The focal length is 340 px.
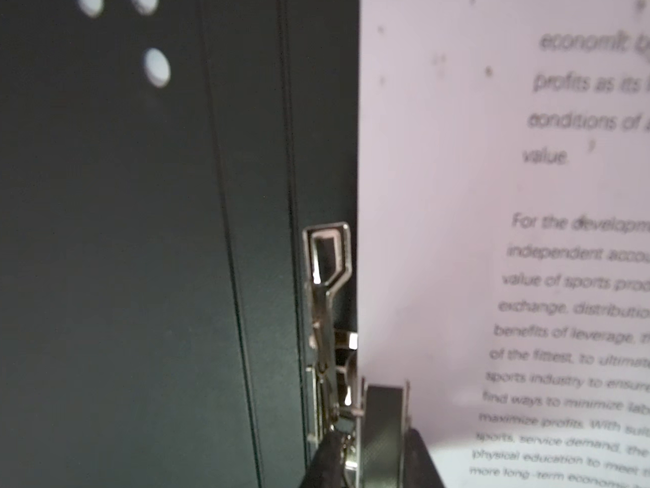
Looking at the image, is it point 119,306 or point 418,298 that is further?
point 119,306

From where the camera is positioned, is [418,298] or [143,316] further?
[143,316]

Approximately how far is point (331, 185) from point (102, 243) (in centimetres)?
7.7

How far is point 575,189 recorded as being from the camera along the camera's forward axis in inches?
2.68

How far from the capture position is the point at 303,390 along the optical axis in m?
0.110

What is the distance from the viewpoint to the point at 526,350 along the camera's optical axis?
3.14 inches

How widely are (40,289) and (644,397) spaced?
0.614 ft

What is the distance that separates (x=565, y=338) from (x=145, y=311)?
125 mm

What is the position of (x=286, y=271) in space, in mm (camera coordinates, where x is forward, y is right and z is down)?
(98, -10, 8)

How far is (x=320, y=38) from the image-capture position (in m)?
0.079

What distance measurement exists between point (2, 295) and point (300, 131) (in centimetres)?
12.7

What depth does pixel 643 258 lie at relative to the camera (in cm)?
6.7

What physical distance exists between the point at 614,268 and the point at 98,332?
0.157 metres

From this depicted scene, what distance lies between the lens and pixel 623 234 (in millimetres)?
67

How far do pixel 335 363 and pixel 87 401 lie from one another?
4.21 inches

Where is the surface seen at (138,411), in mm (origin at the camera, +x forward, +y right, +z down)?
(135, -69, 59)

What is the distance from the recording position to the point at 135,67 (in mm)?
95

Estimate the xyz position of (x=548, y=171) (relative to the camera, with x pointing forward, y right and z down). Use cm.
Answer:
(6.9, 4.9, -1.5)

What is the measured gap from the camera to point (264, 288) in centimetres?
10.2

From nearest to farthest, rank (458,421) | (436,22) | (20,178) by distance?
(436,22) < (458,421) < (20,178)

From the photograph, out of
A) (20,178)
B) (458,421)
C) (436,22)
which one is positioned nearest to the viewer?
(436,22)

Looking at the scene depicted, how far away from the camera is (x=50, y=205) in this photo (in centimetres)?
11.8
